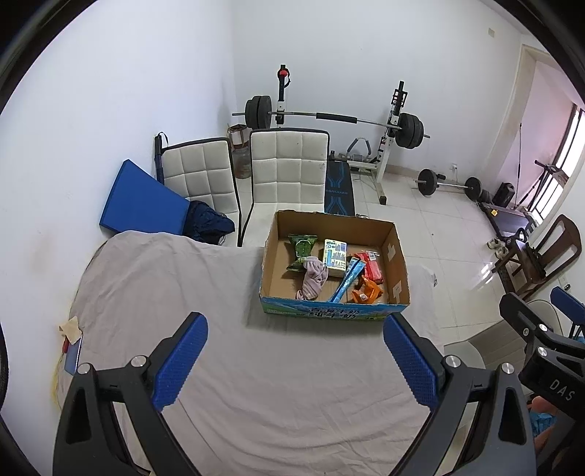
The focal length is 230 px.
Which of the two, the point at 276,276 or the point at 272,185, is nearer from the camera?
the point at 276,276

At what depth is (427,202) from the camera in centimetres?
207.0

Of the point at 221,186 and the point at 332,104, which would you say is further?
the point at 332,104

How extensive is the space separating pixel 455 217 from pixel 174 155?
8.382 feet

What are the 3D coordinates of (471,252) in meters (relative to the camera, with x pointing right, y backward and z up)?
(1.704, -1.668, -0.034)

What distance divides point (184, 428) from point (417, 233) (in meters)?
2.036

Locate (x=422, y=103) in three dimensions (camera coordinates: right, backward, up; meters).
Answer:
(1.265, -1.600, 1.430)

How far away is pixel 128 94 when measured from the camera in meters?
0.601

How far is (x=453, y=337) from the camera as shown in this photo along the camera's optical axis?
3.895 feet

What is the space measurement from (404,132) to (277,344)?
1.884m

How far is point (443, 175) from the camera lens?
219.6cm

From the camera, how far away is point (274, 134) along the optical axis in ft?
3.341

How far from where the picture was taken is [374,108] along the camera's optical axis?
1.755 metres

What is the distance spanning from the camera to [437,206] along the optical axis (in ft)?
6.706

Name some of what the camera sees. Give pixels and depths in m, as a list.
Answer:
- green packet (300, 250): 0.611 m
- open cardboard box (396, 263): 0.566 m
- grey-clothed table (153, 293): 0.561 m
- red packet (373, 269): 0.594 m
- blue tube (347, 282): 0.558 m
- white-blue carton (334, 256): 0.611 m

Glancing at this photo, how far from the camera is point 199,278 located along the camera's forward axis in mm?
608

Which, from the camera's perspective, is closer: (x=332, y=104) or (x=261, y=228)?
(x=261, y=228)

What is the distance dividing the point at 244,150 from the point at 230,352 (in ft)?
6.314
